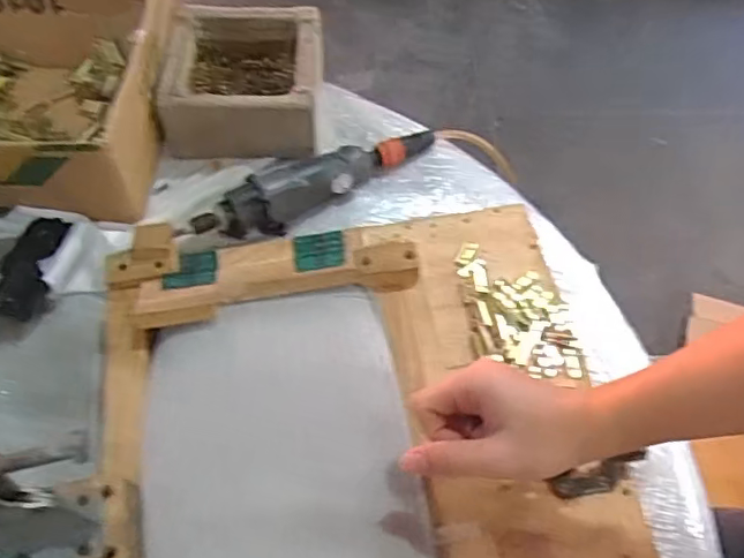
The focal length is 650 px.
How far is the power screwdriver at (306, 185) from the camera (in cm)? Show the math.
Edges: (177, 233), (435, 133)
Real size parallel to the image plane ≈ 29.7 cm
Size in the image = sqrt((435 - 177)^2 + (233 - 133)^2) = 277 px
Depth = focal length * real size / size in the image = 650 * 29.7 / 277 = 69.7 cm
